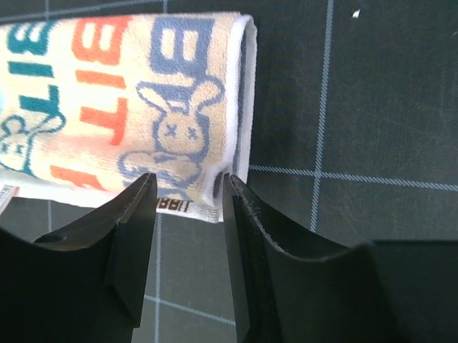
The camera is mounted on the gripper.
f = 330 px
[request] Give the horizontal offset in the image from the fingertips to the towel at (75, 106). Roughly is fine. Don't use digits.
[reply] left: eight centimetres
